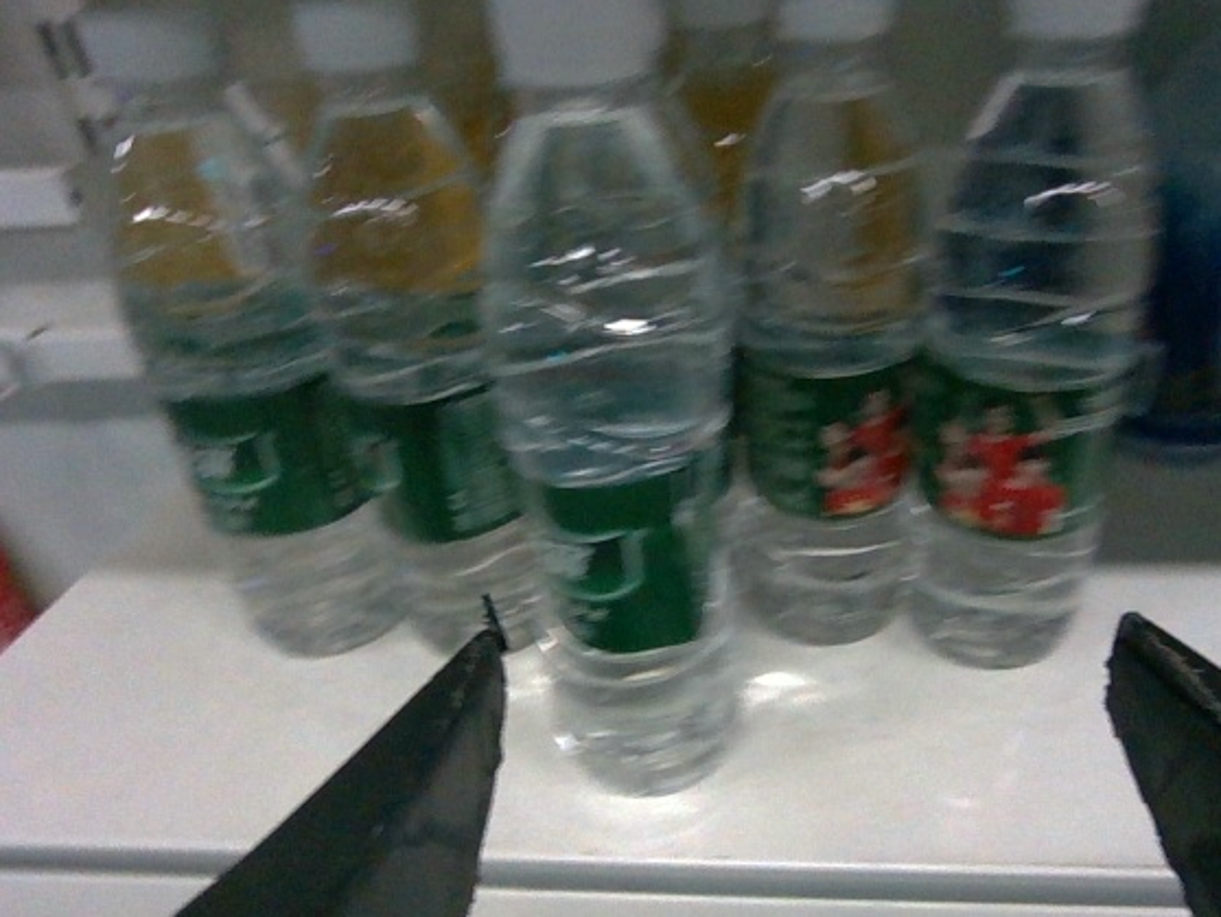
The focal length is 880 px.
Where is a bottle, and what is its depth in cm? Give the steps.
Location: (230, 346)
Edge pixels: (140, 354), (306, 305)
Size in the image = sqrt((306 - 140)**2 + (354 - 305)**2) = 173 px
True size ~ 5.3 cm
Distance from the camera = focal length * true size / size in the image = 880 * 5.3 / 173 = 27.0 cm
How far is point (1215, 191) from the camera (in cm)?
36.4
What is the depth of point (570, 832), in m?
0.27
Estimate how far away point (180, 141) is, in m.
0.25
